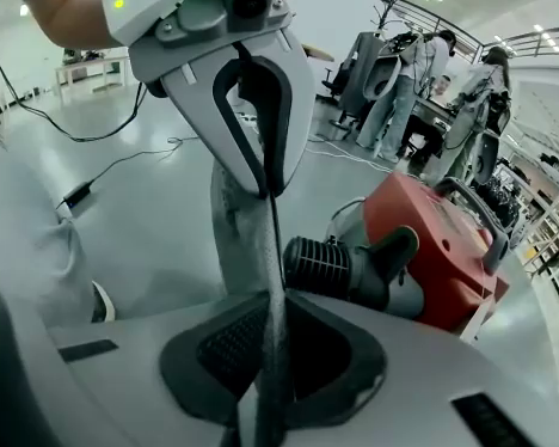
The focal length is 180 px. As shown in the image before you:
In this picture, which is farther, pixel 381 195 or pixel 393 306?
pixel 381 195

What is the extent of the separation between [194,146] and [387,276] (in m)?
1.150

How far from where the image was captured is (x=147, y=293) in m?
0.424

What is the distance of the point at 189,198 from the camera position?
0.693 metres

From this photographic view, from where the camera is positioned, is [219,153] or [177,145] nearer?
[219,153]

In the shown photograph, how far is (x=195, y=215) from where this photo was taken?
2.115ft

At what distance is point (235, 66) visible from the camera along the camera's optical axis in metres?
0.092

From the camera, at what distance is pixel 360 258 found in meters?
0.151

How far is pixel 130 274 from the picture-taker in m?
0.443

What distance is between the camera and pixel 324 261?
5.78 inches

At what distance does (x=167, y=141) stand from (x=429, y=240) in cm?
128.2

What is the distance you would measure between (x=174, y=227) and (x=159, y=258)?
0.129 m

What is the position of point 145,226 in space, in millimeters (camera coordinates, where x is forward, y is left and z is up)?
(562, 479, -21)

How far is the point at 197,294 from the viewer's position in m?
0.465

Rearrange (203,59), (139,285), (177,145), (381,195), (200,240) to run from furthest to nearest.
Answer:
1. (177,145)
2. (200,240)
3. (139,285)
4. (381,195)
5. (203,59)

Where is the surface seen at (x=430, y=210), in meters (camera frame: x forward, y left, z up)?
(0.164, -0.165, 0.010)

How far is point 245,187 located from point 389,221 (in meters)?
0.153

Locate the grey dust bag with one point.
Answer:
(244, 216)
